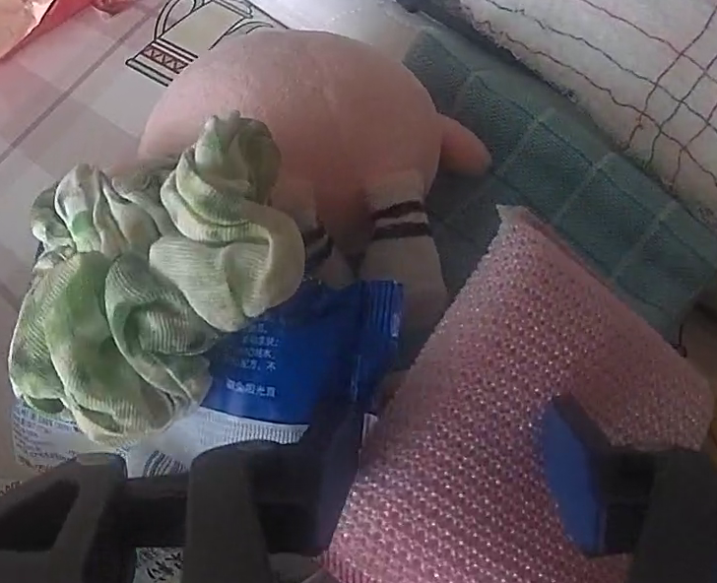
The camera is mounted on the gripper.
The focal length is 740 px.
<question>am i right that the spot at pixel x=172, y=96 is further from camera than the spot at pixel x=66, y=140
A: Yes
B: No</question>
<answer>B</answer>
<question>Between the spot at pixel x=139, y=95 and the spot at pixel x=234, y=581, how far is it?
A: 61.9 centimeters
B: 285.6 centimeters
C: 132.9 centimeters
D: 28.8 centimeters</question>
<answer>D</answer>
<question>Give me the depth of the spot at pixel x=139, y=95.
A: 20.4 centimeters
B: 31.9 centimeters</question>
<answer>B</answer>
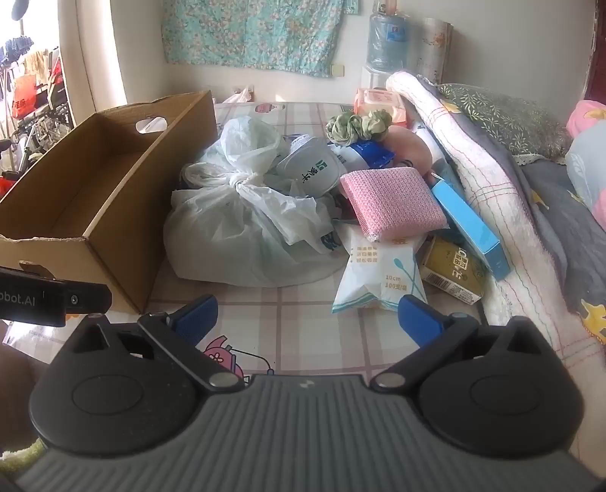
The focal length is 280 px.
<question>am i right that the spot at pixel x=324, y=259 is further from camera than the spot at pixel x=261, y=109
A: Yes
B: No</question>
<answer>B</answer>
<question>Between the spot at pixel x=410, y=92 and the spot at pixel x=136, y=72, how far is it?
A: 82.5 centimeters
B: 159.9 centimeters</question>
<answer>B</answer>
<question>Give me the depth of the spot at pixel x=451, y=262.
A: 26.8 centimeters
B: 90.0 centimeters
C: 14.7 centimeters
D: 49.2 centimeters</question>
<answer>A</answer>
